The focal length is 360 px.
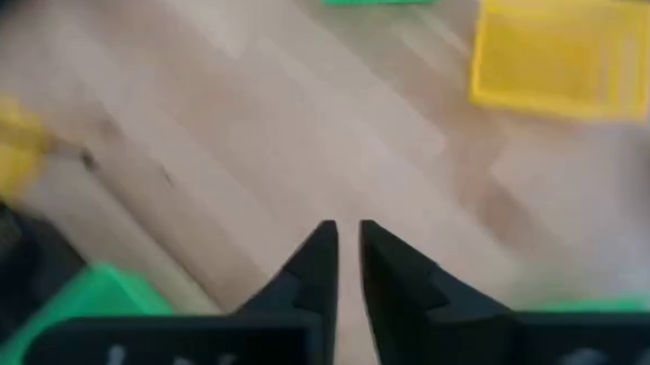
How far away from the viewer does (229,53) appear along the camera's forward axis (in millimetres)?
390

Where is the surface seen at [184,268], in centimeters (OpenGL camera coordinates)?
(-13.3, -8.1, -33.2)

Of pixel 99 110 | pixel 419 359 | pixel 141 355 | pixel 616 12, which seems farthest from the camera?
pixel 99 110

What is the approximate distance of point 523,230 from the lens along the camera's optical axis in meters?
0.359

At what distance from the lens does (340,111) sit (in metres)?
0.378

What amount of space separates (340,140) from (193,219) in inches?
6.92

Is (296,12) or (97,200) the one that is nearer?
(97,200)

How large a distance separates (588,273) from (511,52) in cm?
23.5

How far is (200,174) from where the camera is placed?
376mm

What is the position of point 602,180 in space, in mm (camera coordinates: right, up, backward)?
(279, 2, -361)

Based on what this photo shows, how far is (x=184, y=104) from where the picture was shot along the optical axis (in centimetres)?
38.6

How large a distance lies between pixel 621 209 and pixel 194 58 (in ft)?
1.552

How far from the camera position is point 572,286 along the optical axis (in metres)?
0.352

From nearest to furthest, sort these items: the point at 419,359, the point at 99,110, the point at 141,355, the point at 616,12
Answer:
the point at 141,355 → the point at 419,359 → the point at 616,12 → the point at 99,110

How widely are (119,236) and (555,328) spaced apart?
376mm

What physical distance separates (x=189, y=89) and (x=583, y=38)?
0.418 m

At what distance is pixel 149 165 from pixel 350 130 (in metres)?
0.220

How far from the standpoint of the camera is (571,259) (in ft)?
1.163

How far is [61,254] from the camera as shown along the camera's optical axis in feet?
1.100

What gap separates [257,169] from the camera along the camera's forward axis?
14.75 inches

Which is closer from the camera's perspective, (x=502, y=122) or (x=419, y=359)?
(x=419, y=359)

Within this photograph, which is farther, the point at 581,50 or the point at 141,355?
the point at 581,50

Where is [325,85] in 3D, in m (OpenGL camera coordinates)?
(0.000, 0.105, -0.382)
